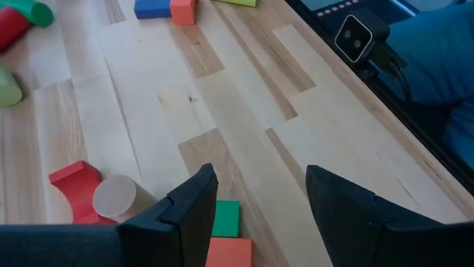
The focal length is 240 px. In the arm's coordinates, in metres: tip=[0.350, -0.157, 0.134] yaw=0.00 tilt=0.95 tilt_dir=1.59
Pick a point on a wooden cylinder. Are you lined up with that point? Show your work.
Wooden cylinder: pixel (122, 199)
Where the gripper would land if it went straight down: (255, 236)
Offset right in the picture ≈ -0.092 m
Offset up in the picture ≈ 0.011 m
Picture right, in the arm's axes = (cos(yaw), sin(yaw)) = (cos(0.00), sin(0.00)) = (1.000, 0.000)
Picture up, in the arm's axes = (-sin(yaw), cos(yaw)) = (0.000, 1.000)
Move = offset right * picture right + offset up * picture up = -0.092 * (1.000, 0.000) + 0.011 * (0.000, 1.000) = (-0.092, 0.011) m
New position = tip + move = (0.350, -0.157) + (-0.092, 0.011) = (0.258, -0.146) m
Distance to move = sqrt((-0.092)^2 + 0.011^2) = 0.093 m
Lined up (within 0.02 m)? 0.093 >= 0.02, so no
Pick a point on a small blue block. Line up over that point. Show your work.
Small blue block: pixel (157, 11)
Where the gripper would land if it went straight down: (255, 236)
Offset right in the picture ≈ -0.128 m
Offset up in the picture ≈ 0.291 m
Picture right, in the arm's axes = (cos(yaw), sin(yaw)) = (cos(0.00), sin(0.00)) = (1.000, 0.000)
Picture up, in the arm's axes = (-sin(yaw), cos(yaw)) = (0.000, 1.000)
Move = offset right * picture right + offset up * picture up = -0.128 * (1.000, 0.000) + 0.291 * (0.000, 1.000) = (-0.128, 0.291) m
New position = tip + move = (0.350, -0.157) + (-0.128, 0.291) = (0.222, 0.134) m
Distance to move = sqrt((-0.128)^2 + 0.291^2) = 0.318 m
Lined up before the move (within 0.02 m)? 0.318 >= 0.02, so no
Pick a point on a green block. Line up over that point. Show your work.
Green block: pixel (227, 207)
Where the gripper would land if it went straight down: (255, 236)
Offset right in the picture ≈ -0.023 m
Offset up in the picture ≈ 0.021 m
Picture right, in the arm's axes = (cos(yaw), sin(yaw)) = (cos(0.00), sin(0.00)) = (1.000, 0.000)
Picture up, in the arm's axes = (-sin(yaw), cos(yaw)) = (0.000, 1.000)
Move = offset right * picture right + offset up * picture up = -0.023 * (1.000, 0.000) + 0.021 * (0.000, 1.000) = (-0.023, 0.021) m
New position = tip + move = (0.350, -0.157) + (-0.023, 0.021) = (0.327, -0.136) m
Distance to move = sqrt((-0.023)^2 + 0.021^2) = 0.031 m
Lined up before the move (within 0.02 m)? 0.031 >= 0.02, so no
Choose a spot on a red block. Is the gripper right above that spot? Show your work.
Red block: pixel (76, 180)
Where the gripper would land if it went straight down: (255, 236)
Offset right in the picture ≈ -0.157 m
Offset up in the picture ≈ 0.041 m
Picture right, in the arm's axes = (cos(yaw), sin(yaw)) = (cos(0.00), sin(0.00)) = (1.000, 0.000)
Picture up, in the arm's axes = (-sin(yaw), cos(yaw)) = (0.000, 1.000)
Move = offset right * picture right + offset up * picture up = -0.157 * (1.000, 0.000) + 0.041 * (0.000, 1.000) = (-0.157, 0.041) m
New position = tip + move = (0.350, -0.157) + (-0.157, 0.041) = (0.193, -0.116) m
Distance to move = sqrt((-0.157)^2 + 0.041^2) = 0.162 m
Lined up (within 0.02 m)? 0.162 >= 0.02, so no
